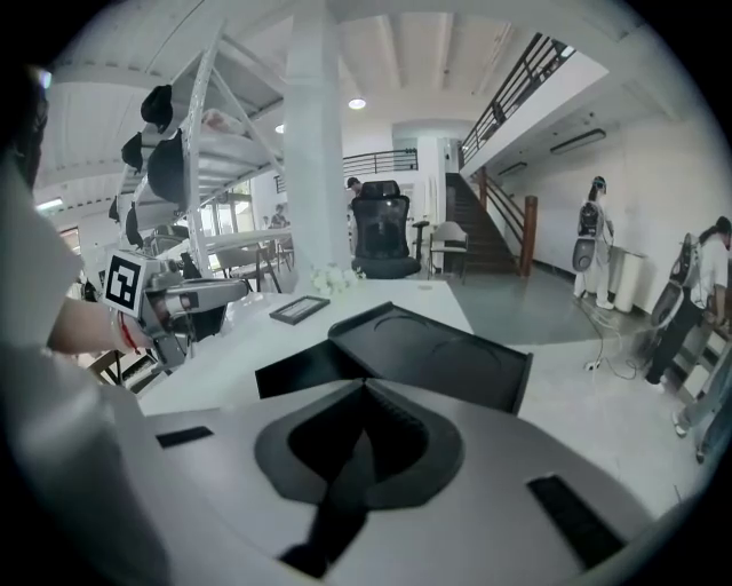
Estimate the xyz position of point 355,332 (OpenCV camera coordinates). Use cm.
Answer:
(-2.3, 5.8, 26.0)

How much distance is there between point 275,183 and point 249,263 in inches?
229.26

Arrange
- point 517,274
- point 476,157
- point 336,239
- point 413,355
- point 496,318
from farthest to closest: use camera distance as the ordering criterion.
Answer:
point 476,157 > point 517,274 > point 496,318 > point 336,239 > point 413,355

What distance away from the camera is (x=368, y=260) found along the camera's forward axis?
1.350 m

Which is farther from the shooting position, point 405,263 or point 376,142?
point 376,142

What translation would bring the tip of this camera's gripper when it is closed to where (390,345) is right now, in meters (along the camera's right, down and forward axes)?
(0.035, 0.016, 0.121)

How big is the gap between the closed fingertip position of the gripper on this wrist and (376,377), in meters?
0.082

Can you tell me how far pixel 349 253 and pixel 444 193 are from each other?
2.025 meters

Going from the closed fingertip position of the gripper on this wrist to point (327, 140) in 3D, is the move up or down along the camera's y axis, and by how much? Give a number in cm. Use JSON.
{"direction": "up", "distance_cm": 76.1}

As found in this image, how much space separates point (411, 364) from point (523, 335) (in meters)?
1.454

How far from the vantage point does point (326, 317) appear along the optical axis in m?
0.461

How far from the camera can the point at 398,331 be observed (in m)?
0.255

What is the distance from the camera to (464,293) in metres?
1.830

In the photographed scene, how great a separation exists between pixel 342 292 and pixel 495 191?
4.387 m

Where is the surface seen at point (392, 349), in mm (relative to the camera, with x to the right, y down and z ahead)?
(30, 72, 218)

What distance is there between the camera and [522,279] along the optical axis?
85.81 inches

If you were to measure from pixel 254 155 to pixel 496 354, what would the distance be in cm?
117.9

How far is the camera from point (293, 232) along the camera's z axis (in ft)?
2.538

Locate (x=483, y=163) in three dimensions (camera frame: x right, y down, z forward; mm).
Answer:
(2682, -3113, 3035)

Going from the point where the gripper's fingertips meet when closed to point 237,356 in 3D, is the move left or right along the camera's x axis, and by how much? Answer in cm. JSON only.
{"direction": "left", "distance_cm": 28.3}

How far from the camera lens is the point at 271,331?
0.401m

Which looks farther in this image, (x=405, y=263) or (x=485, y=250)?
(x=485, y=250)

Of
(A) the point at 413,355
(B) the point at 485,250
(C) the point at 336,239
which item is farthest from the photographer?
(B) the point at 485,250

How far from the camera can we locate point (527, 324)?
1171 mm

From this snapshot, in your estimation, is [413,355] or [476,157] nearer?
[413,355]

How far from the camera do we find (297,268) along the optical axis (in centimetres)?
83.5

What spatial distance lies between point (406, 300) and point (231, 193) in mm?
6873
